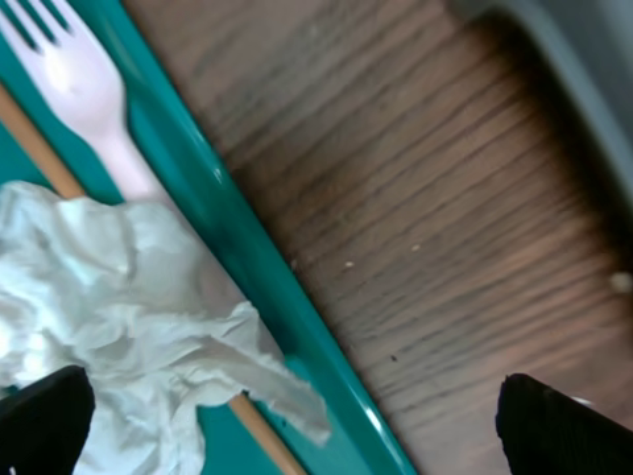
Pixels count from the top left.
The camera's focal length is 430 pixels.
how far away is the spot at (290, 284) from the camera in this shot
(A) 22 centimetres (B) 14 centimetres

B

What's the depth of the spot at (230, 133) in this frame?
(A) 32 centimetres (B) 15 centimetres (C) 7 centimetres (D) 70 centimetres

B

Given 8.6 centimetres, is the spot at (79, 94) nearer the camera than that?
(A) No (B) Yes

A

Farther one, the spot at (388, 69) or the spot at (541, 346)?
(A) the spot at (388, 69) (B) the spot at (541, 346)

B

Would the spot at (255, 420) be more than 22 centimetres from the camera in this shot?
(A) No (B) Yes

A

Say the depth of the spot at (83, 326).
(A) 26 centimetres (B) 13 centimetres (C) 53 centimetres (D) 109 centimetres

B

